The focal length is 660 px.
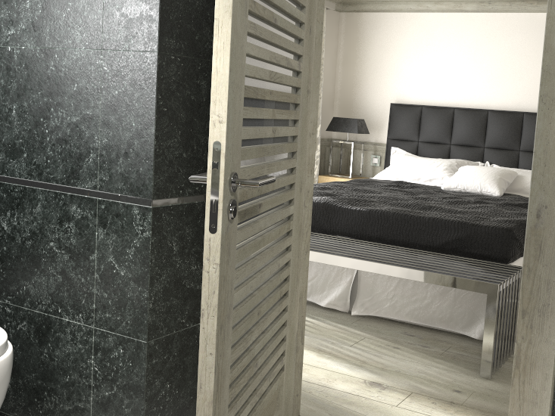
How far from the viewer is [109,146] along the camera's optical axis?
271 centimetres

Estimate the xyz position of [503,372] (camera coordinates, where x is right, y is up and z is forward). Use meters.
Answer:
(1.33, -0.98, 3.79)

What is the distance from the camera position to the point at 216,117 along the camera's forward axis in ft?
6.39

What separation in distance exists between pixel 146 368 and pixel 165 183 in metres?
0.72

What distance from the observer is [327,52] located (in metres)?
7.92

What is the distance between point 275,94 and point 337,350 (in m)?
2.18

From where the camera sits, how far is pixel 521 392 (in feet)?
7.35

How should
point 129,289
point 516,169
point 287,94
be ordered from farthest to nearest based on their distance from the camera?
point 516,169 > point 129,289 > point 287,94

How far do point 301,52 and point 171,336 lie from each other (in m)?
1.26

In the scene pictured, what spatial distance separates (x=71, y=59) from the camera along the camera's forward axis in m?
2.79

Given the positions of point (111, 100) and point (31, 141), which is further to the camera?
point (31, 141)

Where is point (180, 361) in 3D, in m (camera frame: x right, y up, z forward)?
(-0.39, -0.63, 2.86)

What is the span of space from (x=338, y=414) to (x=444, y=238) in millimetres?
1650

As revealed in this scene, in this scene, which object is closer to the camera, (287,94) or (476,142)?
(287,94)

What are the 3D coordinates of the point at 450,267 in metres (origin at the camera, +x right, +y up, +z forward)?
(1.06, -0.37, 3.99)

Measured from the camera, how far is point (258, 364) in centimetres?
251

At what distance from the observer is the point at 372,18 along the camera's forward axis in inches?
306

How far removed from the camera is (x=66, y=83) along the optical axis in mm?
2823

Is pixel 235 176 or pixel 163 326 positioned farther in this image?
pixel 163 326

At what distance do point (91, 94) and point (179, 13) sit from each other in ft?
1.58

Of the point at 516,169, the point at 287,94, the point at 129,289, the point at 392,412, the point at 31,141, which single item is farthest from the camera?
the point at 516,169

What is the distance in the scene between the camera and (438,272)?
3887 mm

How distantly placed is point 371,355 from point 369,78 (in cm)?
458
